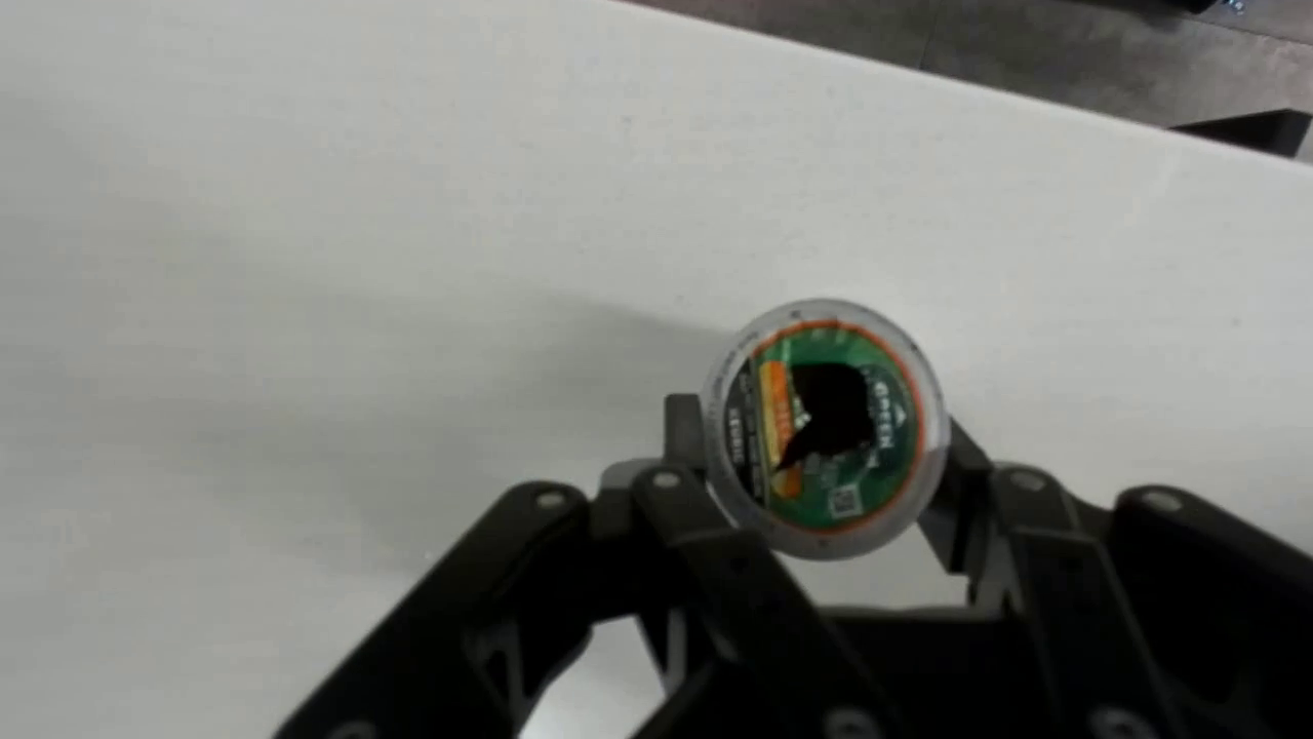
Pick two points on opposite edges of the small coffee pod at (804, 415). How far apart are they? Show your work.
Physical span ≈ 4.8 cm
Edge pixels: (724, 358), (927, 503)
Span in the image = √((927 - 724)² + (503 - 358)²) = 249 px
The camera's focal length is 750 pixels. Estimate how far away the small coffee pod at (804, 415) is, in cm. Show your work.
Distance = focal length × physical span / span in the image = 750 × 4.8 / 249 = 14.5 cm
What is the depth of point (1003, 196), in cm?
17.9
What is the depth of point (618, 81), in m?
0.192
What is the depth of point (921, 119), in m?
0.179
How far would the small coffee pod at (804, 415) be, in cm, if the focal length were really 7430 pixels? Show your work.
Distance = focal length × physical span / span in the image = 7430 × 4.8 / 249 = 143.2 cm
